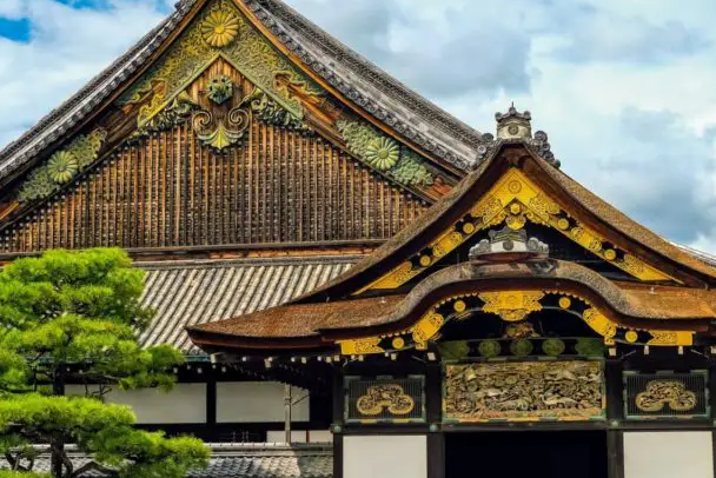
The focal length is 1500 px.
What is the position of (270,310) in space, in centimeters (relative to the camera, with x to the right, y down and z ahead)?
(-156, 126, 2660)

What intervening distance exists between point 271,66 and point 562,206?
12.0 metres

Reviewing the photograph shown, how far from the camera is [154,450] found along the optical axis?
2507cm

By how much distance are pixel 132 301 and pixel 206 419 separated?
175 inches

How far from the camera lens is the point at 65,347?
25.0m

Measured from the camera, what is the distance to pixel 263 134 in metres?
34.6

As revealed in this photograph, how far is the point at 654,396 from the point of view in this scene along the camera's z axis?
24408 millimetres

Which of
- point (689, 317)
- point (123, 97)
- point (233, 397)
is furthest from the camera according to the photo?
point (123, 97)

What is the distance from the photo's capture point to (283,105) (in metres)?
34.5

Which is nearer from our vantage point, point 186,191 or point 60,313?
point 60,313

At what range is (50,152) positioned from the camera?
1394 inches

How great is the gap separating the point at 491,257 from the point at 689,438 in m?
4.34

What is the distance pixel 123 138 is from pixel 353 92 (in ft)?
19.1

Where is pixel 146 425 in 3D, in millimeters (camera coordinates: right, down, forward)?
(-4266, 3768, 30114)

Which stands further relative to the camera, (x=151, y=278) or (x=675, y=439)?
(x=151, y=278)

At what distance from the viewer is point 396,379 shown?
25256 mm

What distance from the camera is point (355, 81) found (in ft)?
113

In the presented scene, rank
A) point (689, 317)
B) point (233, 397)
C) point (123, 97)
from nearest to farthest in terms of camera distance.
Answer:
point (689, 317) < point (233, 397) < point (123, 97)

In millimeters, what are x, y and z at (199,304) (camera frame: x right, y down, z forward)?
(-3412, 1407, 32219)

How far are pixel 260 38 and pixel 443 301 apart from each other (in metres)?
13.1

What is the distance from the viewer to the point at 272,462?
28.0 metres

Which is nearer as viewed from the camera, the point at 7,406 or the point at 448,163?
the point at 7,406

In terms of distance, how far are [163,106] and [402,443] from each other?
43.4ft
